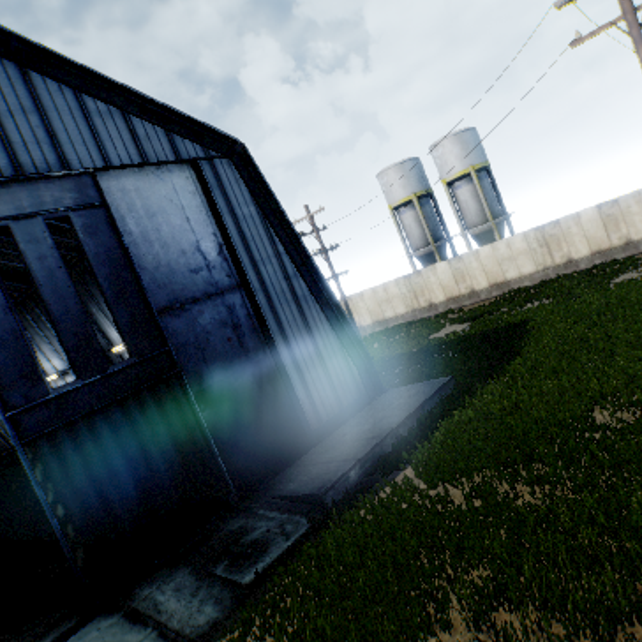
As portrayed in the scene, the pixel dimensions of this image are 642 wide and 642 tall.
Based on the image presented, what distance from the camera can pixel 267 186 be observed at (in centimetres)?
2098

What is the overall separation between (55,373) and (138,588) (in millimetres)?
26823

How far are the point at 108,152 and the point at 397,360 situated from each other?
737 inches

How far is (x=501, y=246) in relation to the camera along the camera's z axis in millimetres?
38231

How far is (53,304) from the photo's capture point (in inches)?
581

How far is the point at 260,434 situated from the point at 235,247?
6387mm

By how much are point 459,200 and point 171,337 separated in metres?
34.4

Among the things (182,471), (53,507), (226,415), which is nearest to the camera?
(53,507)

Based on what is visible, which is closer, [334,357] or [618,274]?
[334,357]

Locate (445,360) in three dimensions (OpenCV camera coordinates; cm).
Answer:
(588, 186, 2611)

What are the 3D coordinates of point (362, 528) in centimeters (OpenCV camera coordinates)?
(99, 477, 1303)

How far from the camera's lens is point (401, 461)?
1619cm

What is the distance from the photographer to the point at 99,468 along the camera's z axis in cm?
1456

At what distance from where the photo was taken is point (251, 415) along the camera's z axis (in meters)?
18.4

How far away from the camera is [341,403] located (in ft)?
70.6

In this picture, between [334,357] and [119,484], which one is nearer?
[119,484]

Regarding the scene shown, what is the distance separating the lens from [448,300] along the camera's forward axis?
4206 centimetres

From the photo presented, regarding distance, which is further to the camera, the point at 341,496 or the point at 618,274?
the point at 618,274

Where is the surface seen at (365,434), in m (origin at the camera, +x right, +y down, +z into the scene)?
(1.52, 3.72, 18.46)

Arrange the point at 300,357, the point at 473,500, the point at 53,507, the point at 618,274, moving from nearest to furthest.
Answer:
the point at 473,500, the point at 53,507, the point at 300,357, the point at 618,274

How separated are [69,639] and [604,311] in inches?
838

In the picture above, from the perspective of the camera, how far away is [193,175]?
19134 mm

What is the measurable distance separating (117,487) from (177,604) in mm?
3370
